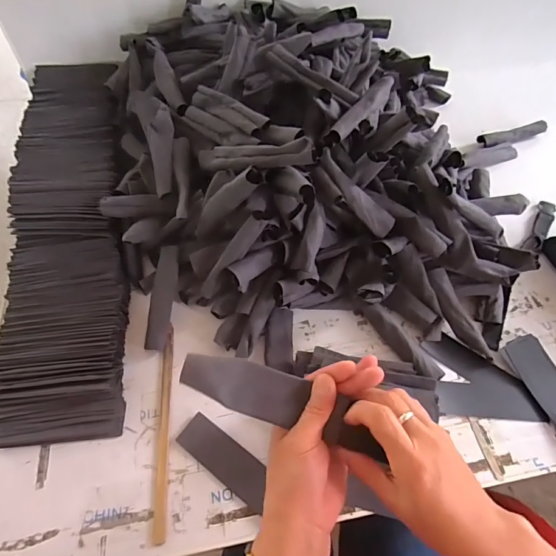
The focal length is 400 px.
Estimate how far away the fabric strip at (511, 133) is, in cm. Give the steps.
Opposite edges: (478, 143), (547, 127)
Physical size ≈ 14.6 cm
Size in pixels = sqrt((547 - 478)^2 + (143 - 127)^2) = 71 px
Distance from the camera = focal length * physical size / size in pixels = 400 * 14.6 / 71 = 82.3 cm
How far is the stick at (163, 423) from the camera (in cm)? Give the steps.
Opposite edges: (167, 336), (159, 545)
Physical size ≈ 26.5 cm
Size in pixels = sqrt((167 - 159)^2 + (545 - 336)^2) = 209 px
Distance from the camera = focal length * physical size / size in pixels = 400 * 26.5 / 209 = 50.7 cm
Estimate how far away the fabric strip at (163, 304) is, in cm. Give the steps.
Opposite edges: (171, 245), (154, 350)
Physical size ≈ 15.3 cm
Size in pixels = sqrt((171 - 154)^2 + (350 - 245)^2) = 106 px
Distance from the camera = focal length * physical size / size in pixels = 400 * 15.3 / 106 = 57.7 cm
